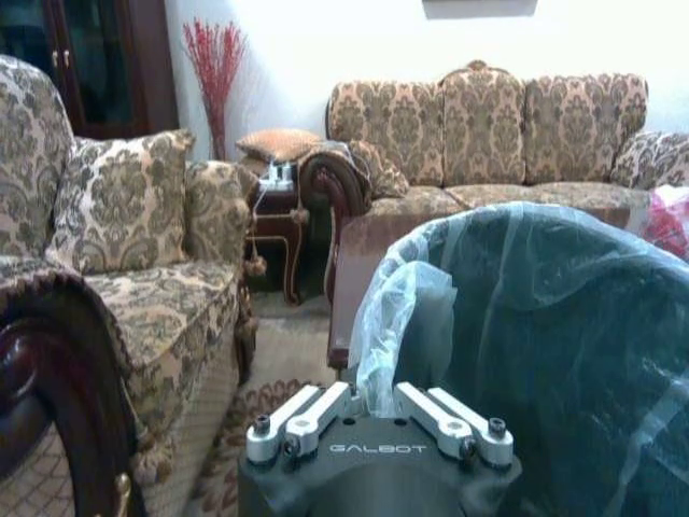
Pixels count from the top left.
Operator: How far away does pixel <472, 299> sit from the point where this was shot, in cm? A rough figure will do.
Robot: Around 26 centimeters.
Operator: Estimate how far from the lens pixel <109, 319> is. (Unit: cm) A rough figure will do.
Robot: Around 67 centimeters.
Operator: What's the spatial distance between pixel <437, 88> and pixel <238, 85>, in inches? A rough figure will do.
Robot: Around 58 inches.
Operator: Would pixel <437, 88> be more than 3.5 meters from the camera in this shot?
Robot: No.
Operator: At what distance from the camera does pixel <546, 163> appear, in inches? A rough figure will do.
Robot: Around 92 inches.
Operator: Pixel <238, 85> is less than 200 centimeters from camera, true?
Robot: No.
